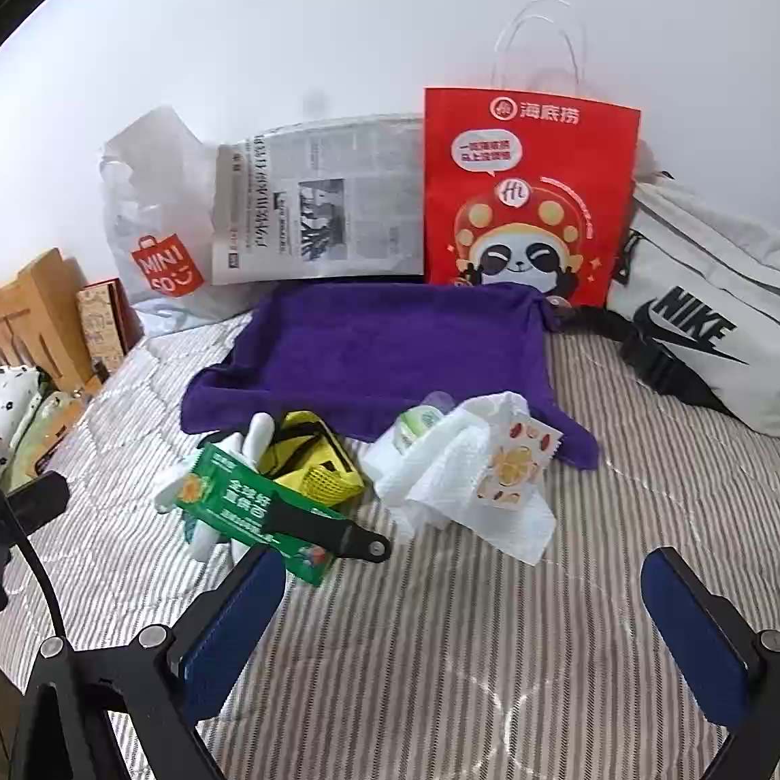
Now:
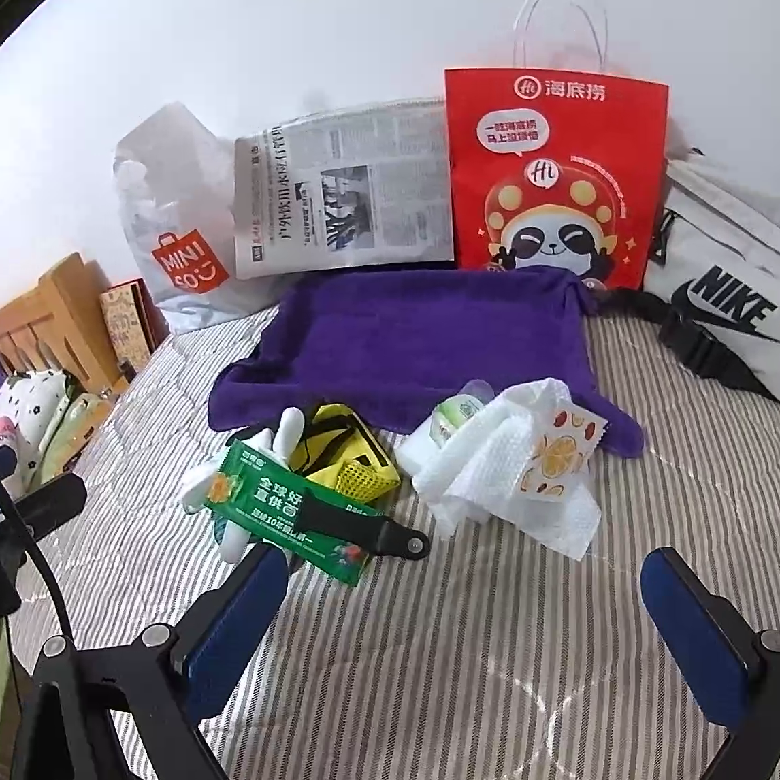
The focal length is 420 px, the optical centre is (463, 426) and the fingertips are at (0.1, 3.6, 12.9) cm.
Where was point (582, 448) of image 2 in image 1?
[537, 458]
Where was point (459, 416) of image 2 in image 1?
[420, 426]
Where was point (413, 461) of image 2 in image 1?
[376, 468]
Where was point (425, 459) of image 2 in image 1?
[387, 466]
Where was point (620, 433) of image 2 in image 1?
[576, 445]
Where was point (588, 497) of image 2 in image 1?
[543, 505]
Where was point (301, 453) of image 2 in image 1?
[270, 457]
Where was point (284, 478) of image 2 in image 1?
[254, 480]
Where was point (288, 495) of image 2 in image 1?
[256, 497]
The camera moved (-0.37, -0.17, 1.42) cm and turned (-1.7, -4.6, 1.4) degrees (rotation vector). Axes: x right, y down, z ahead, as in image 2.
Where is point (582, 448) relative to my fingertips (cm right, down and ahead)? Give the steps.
Match in image 1: (537, 458)
Lens distortion: small
With the camera's turn undone = (537, 458) rotated by (1.7, 4.6, -1.4) degrees = (573, 444)
Disparity in x = 573 - 582 = -9 px, too small to triangulate
Depth by eye ≈ 26.3 cm
Right of the camera ≈ 7.7 cm
Down from the camera ≈ 1.4 cm
Offset = (right, down, depth) - fingertips = (7.7, 1.4, 26.3) - (0.1, 3.6, 12.9) = (7.6, -2.2, 13.4) cm
If I closed now, would that point be between the fingertips? no
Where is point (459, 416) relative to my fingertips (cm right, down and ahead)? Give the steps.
Match in image 1: (420, 426)
Lens distortion: small
With the camera's turn undone = (420, 426) rotated by (1.7, 4.6, -1.4) degrees = (454, 414)
Disparity in x = 454 - 459 = -5 px, too small to triangulate
Depth by eye ≈ 27.5 cm
Right of the camera = (x - centre x) · depth / focal length = (459 - 463) · 27.5 / 420 = -0.3 cm
Down from the camera = (y - centre y) · depth / focal length = (416 - 426) · 27.5 / 420 = -0.7 cm
Offset = (right, down, depth) - fingertips = (-0.3, -0.7, 27.5) - (0.1, 3.6, 12.9) = (-0.4, -4.3, 14.6) cm
If I closed now, would that point be between the fingertips? no
